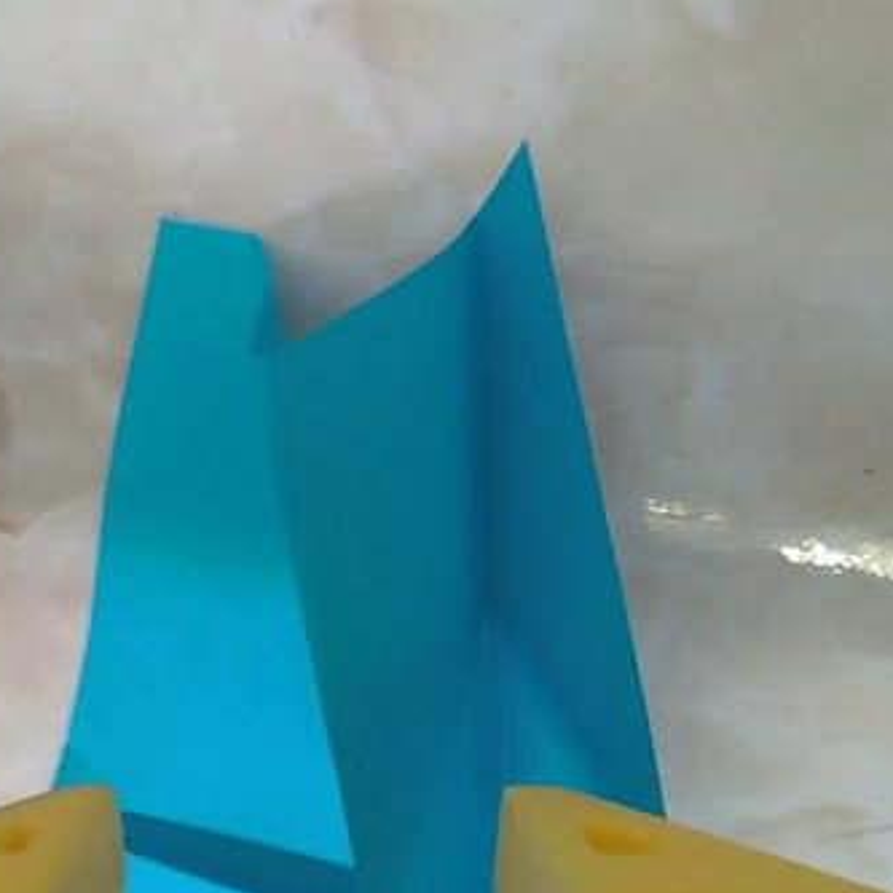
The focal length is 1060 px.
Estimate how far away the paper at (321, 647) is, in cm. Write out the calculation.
Physical span ≈ 8.4 cm
Opposite edges: (78, 695), (618, 590)
Apparent span = sqrt((618 - 78)^2 + (695 - 590)^2) = 550 px
Depth = focal length * physical span / apparent span = 1060 * 8.4 / 550 = 16.2 cm
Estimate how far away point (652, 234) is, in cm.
15.6
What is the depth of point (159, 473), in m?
0.165
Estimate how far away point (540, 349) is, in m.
0.152
